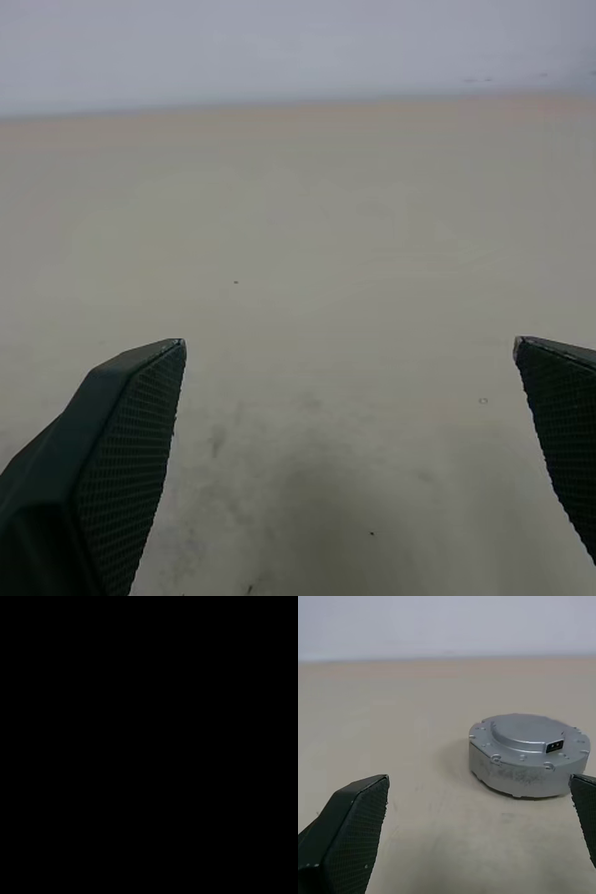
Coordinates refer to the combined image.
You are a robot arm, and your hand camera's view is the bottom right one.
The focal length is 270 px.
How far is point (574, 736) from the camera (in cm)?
20.0
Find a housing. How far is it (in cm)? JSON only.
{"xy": [530, 755], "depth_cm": 18.3}
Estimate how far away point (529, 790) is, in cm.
18.6
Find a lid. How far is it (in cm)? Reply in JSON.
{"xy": [528, 735], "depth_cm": 19.2}
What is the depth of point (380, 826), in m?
0.090
